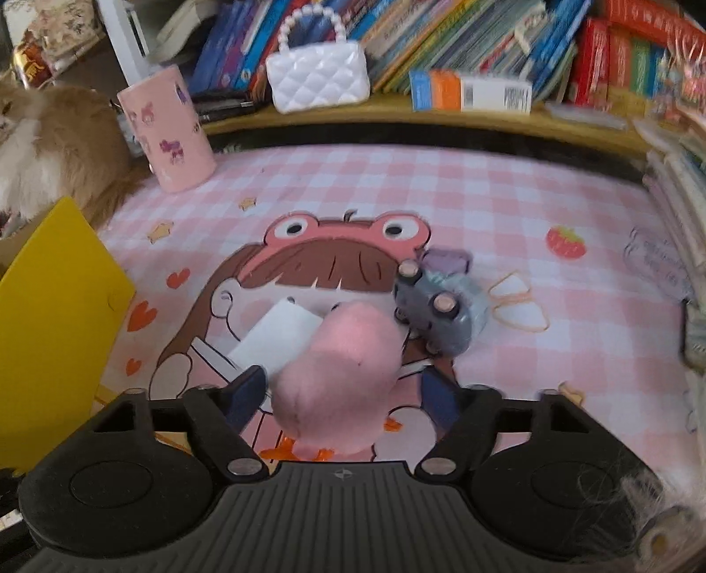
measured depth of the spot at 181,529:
1.5in
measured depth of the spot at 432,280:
6.7in
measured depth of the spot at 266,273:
10.3in
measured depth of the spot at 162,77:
11.3in
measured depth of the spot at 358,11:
11.9in
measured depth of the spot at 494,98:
11.8in
